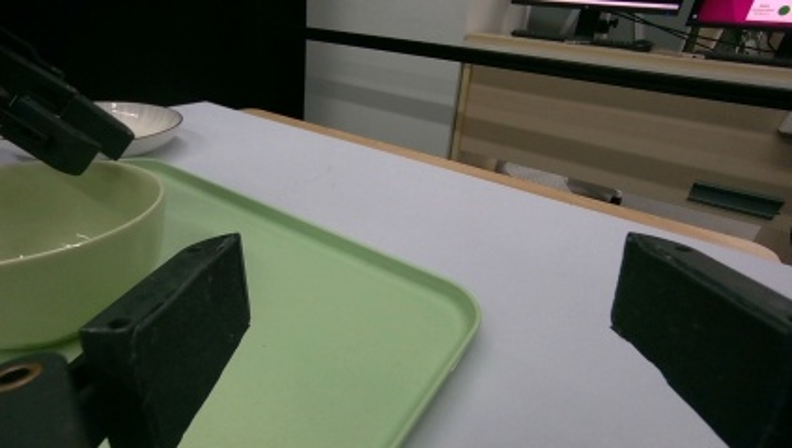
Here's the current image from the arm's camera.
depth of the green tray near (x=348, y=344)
Approximately 21.8 centimeters
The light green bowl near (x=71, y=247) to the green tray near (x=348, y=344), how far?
Approximately 13.2 centimeters
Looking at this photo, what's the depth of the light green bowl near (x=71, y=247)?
Approximately 16.5 centimeters
